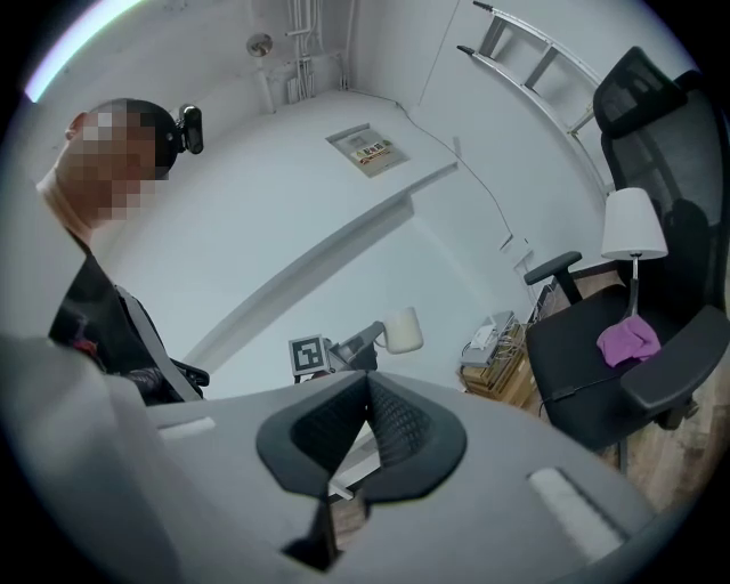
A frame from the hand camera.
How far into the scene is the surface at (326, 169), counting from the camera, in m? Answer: approximately 1.028 meters
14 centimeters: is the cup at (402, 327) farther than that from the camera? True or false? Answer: true
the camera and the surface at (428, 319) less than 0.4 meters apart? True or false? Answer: false
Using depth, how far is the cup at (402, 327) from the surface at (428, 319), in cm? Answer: approximately 82.7 centimeters
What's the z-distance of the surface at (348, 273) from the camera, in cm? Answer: approximately 108.2 centimeters
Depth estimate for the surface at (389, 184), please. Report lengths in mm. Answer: approximately 1057 millimeters
